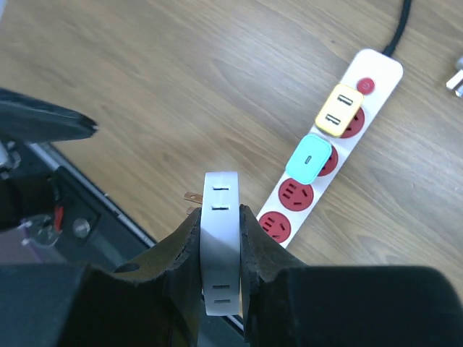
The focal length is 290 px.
1. Taking the white plug adapter as reference, does the yellow charger at (339, 110) lie to the right or left of it in the picture?
Right.
2. Direction check: does moving the teal charger at (309, 157) to the white plug adapter mean going left or right in the image?
Left.
3. Vertically in the frame, which direction is the yellow charger at (339, 110) from the white plug adapter: down or up?
Up.
4. In image coordinates, must the teal charger at (309, 157) move up or down to reach the white plug adapter?
Down.
5. which direction in depth does the white plug adapter travel to get to the yellow charger at (339, 110): farther from the camera or closer to it?
Farther.
